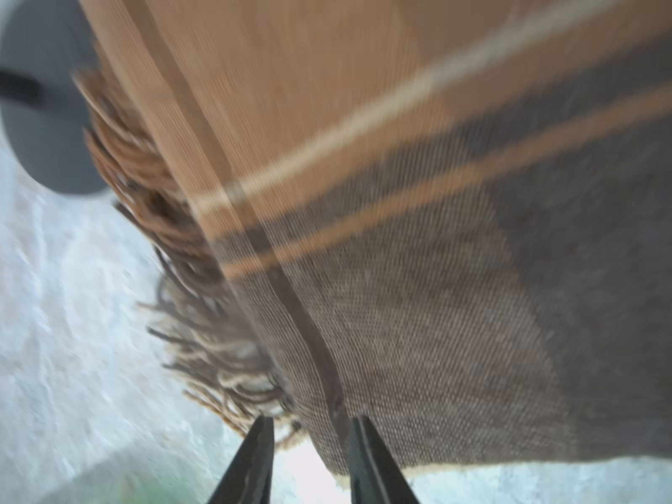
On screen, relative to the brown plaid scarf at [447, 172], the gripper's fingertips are lower.
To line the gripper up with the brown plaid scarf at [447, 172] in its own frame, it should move 5 centimeters right and 7 centimeters up.
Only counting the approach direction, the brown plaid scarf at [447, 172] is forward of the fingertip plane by 5 centimeters.
